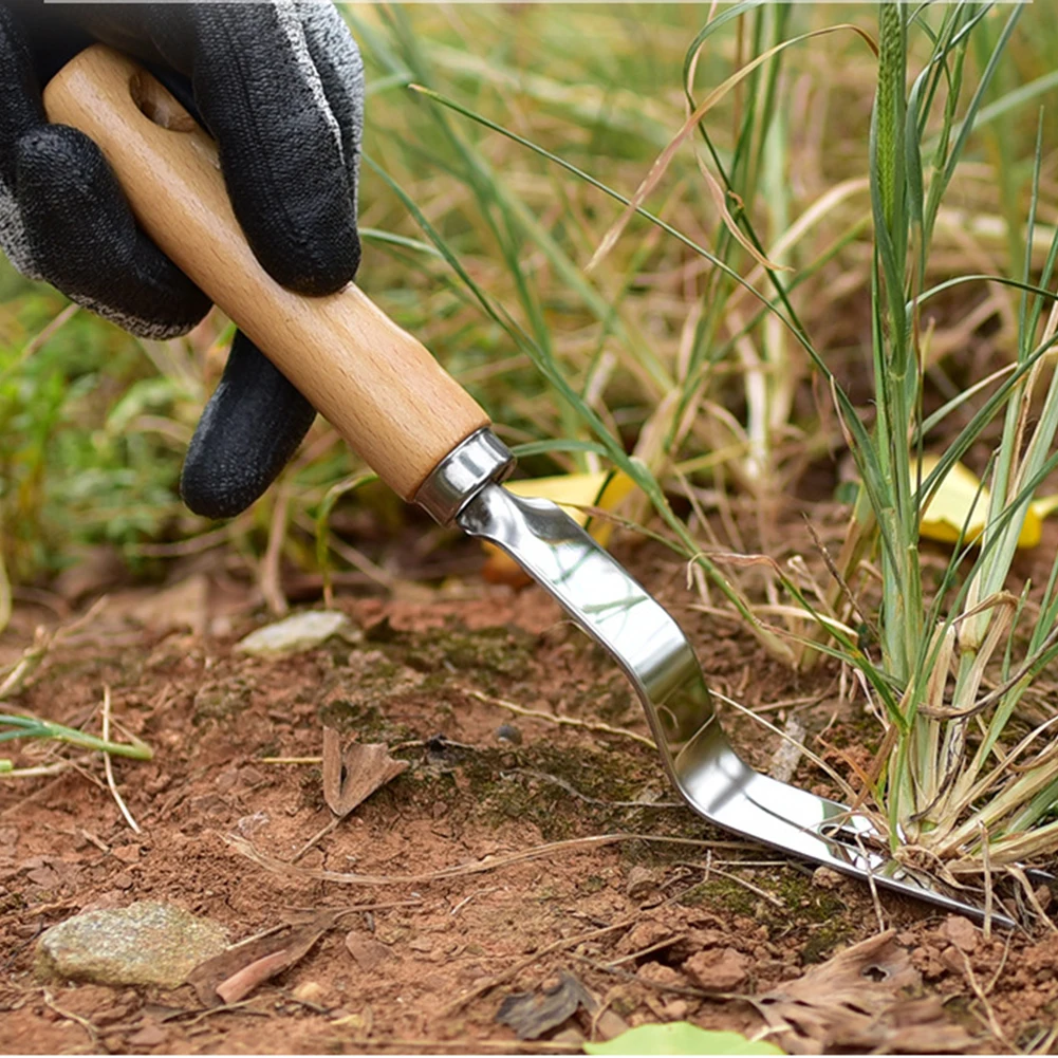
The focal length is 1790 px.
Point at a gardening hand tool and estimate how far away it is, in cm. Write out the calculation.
Position in the image: (445, 460)
Edge pixels: (60, 75), (1001, 920)
Span in pixels = sqrt((1001 - 60)^2 + (920 - 75)^2) = 1265 px
True span ≈ 29.3 cm
Distance from the camera = focal length * true span / span in pixels = 1790 * 29.3 / 1265 = 41.5 cm
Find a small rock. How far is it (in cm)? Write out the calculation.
Position in the image: (129, 945)
Edge pixels: (38, 951), (224, 939)
Span in pixels = sqrt((224 - 38)^2 + (951 - 939)^2) = 186 px
True span ≈ 4.0 cm
Distance from the camera = focal length * true span / span in pixels = 1790 * 4.0 / 186 = 38.5 cm
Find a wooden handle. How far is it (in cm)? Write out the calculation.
Position in the image: (231, 276)
Edge pixels: (63, 70), (438, 460)
Span in pixels = sqrt((438 - 63)^2 + (460 - 70)^2) = 541 px
True span ≈ 12.7 cm
Distance from the camera = focal length * true span / span in pixels = 1790 * 12.7 / 541 = 42.0 cm
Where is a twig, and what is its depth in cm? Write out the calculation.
Position in the image: (461, 868)
Edge pixels: (237, 851), (741, 842)
Span in pixels = sqrt((741 - 237)^2 + (851 - 842)^2) = 504 px
True span ≈ 11.3 cm
Distance from the camera = focal length * true span / span in pixels = 1790 * 11.3 / 504 = 40.1 cm
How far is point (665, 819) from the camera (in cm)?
41.8
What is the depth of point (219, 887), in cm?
40.5
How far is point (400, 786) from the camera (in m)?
0.430
